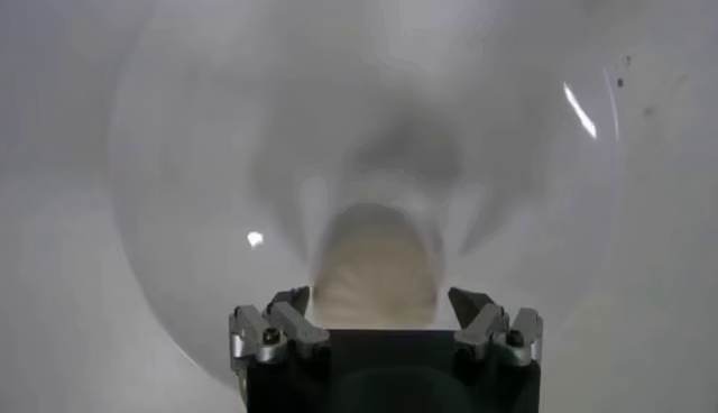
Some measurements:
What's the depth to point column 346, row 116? approx. 24 cm
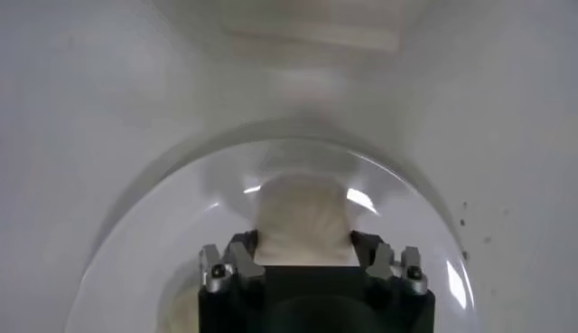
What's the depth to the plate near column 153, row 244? approx. 22 cm
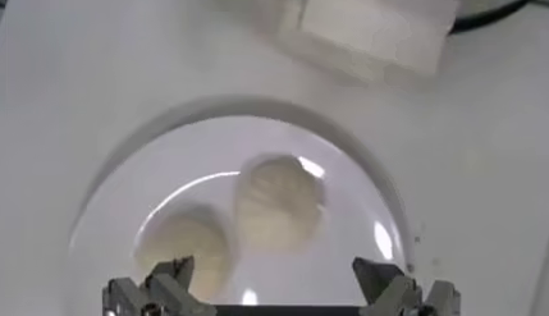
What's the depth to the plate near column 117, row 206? approx. 36 cm
